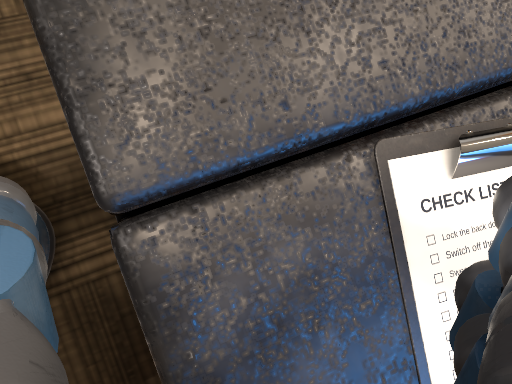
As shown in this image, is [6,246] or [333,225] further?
[333,225]

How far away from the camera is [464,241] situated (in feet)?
1.09

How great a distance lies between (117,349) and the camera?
74.2cm

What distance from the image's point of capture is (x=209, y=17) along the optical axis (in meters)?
0.29

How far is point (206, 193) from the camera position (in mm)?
292

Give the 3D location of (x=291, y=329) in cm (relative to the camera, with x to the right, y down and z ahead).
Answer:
(2.6, 9.9, 29.4)

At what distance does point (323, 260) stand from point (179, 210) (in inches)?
4.43

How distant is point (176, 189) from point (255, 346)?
4.87 inches

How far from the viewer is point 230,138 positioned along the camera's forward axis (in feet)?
0.95

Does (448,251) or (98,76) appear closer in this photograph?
(98,76)

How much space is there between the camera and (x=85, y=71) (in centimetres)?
26.7

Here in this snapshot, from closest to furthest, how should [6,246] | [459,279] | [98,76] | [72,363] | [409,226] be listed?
[6,246] → [459,279] → [98,76] → [409,226] → [72,363]

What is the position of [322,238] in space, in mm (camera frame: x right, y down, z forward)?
(50, 35, 305)

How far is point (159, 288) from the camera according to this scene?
0.892 ft

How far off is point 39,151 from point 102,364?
1.310ft

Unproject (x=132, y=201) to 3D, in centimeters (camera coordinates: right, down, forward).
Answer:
(-8.3, 0.6, 27.4)

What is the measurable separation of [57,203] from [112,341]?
0.27m

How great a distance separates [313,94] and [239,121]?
6.3 centimetres

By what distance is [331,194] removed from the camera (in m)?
0.31

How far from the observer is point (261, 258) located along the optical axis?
0.29m

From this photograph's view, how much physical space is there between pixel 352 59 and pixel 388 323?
208mm

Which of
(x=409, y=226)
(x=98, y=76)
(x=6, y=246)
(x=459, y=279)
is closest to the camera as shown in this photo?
(x=6, y=246)

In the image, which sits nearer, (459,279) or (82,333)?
(459,279)
